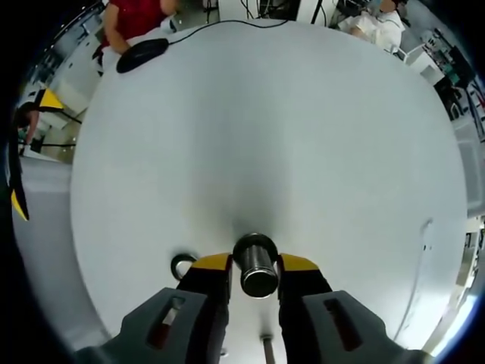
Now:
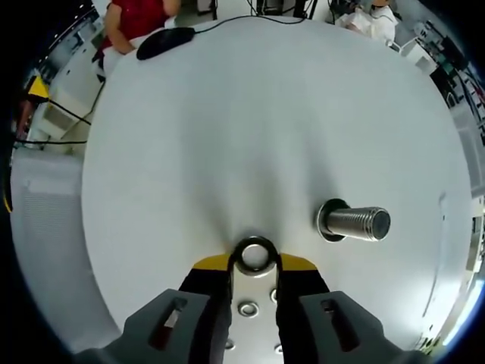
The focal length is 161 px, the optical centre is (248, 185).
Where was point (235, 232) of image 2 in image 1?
[170, 247]
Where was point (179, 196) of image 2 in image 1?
[133, 211]
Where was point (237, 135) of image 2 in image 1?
[177, 160]
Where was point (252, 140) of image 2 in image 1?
[189, 166]
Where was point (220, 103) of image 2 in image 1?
[169, 127]
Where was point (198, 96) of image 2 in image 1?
[153, 119]
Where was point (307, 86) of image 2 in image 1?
[259, 102]
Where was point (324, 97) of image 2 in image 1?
[277, 114]
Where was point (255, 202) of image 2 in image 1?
[186, 224]
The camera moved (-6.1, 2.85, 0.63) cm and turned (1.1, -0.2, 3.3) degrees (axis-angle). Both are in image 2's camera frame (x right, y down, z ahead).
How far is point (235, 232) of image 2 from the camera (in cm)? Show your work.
Same point in image 1: (170, 247)
Lens distortion: too large to triangulate
Estimated depth ≈ 12.9 cm
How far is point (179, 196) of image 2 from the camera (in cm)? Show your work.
Same point in image 1: (133, 211)
Lens distortion: too large to triangulate
Estimated depth ≈ 13.5 cm
